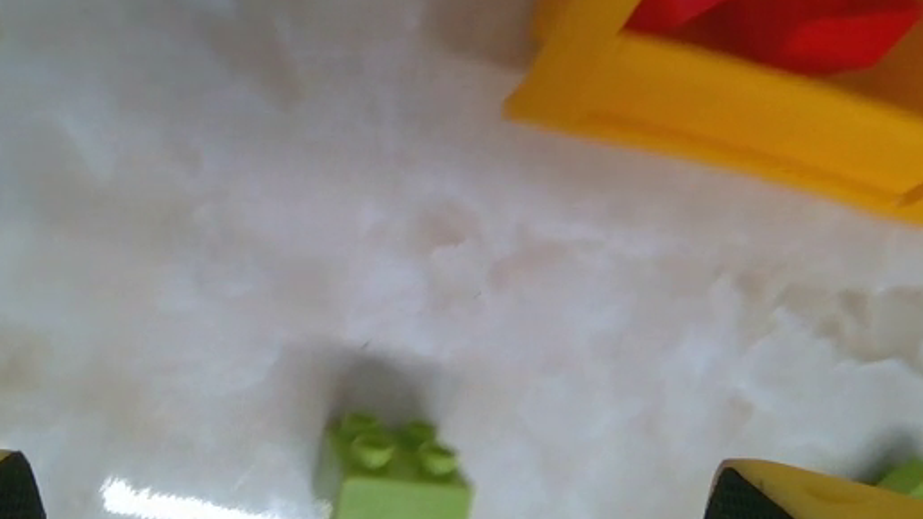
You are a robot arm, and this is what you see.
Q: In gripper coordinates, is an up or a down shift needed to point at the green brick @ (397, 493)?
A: Down.
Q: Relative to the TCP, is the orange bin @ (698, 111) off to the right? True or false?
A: True.
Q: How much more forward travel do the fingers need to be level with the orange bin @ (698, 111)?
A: ~8.2 cm.
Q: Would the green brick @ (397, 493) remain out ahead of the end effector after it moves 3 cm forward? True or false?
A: True.
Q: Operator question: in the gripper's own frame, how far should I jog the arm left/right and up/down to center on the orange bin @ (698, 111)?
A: 7.2 cm to the right; 2.8 cm up.
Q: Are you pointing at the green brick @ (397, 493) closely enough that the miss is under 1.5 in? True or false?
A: False.
